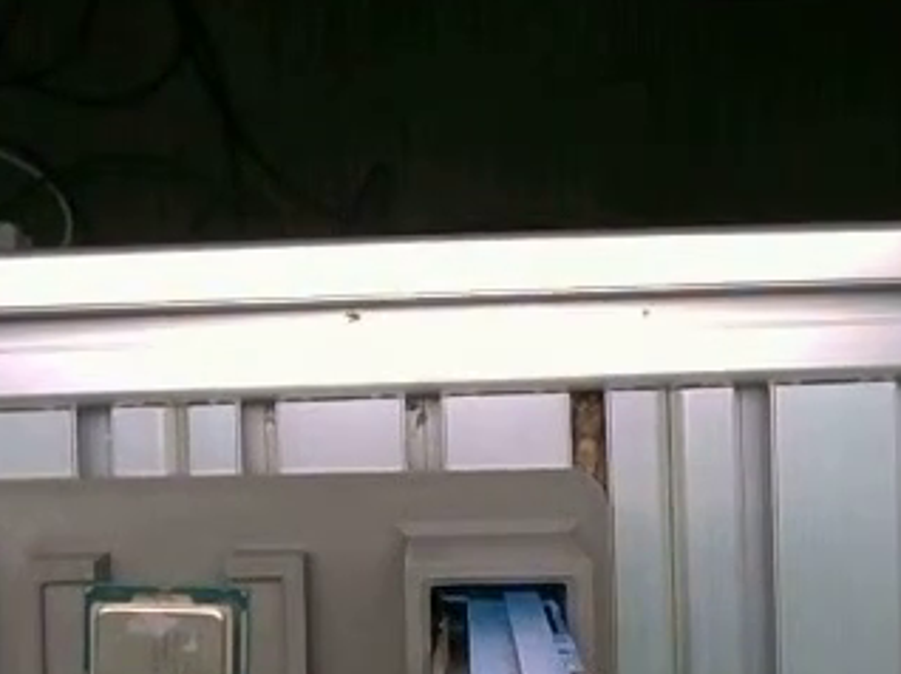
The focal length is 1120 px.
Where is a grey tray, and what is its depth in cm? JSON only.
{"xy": [318, 513], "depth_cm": 26.4}
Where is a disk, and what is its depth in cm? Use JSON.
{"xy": [514, 669], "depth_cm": 18.5}
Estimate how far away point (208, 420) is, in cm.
27.2
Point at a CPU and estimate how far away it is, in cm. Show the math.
Pixel: (165, 669)
Opposite edges: (83, 668), (245, 668)
Span in pixels = 245 - 83 = 162 px
Real span ≈ 3.7 cm
Distance from the camera = focal length · real span / span in pixels = 1120 · 3.7 / 162 = 25.6 cm
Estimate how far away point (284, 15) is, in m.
1.101
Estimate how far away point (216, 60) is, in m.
1.101
